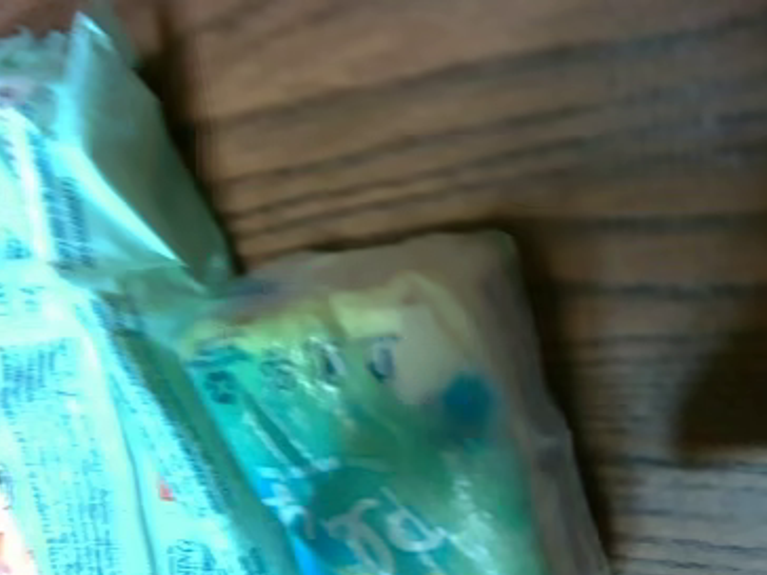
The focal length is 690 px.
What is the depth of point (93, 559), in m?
0.14
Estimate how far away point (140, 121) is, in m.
0.10
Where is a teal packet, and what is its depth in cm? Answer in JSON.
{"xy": [363, 359], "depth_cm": 8.9}
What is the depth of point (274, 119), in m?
0.11
